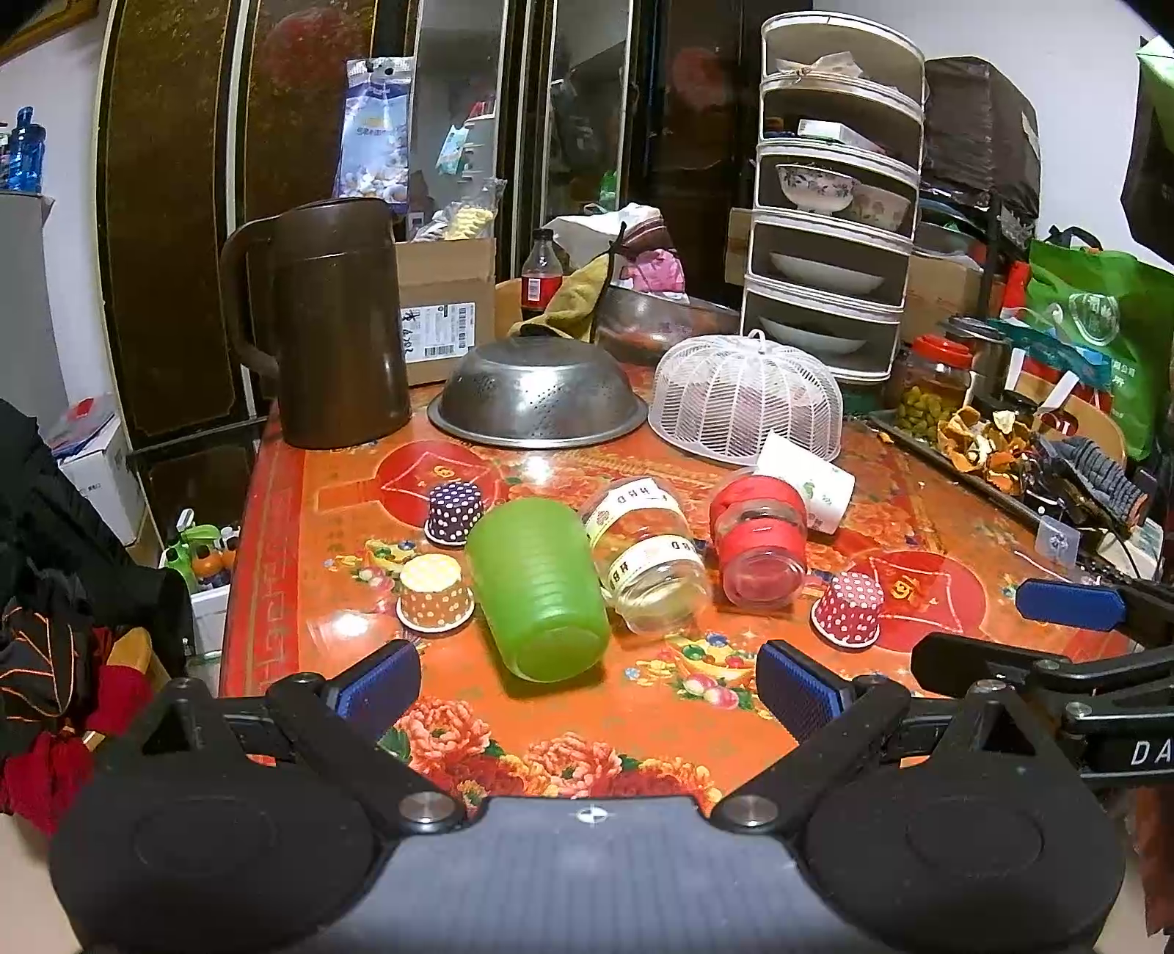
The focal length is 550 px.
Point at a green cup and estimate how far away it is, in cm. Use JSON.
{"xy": [536, 584], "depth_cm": 26.5}
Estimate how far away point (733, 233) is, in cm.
128.6
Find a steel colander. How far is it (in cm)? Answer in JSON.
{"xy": [527, 392], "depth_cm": 54.8}
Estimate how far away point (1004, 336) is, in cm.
55.4
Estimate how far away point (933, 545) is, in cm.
42.3
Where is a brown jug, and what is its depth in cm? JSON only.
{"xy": [328, 256], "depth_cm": 44.1}
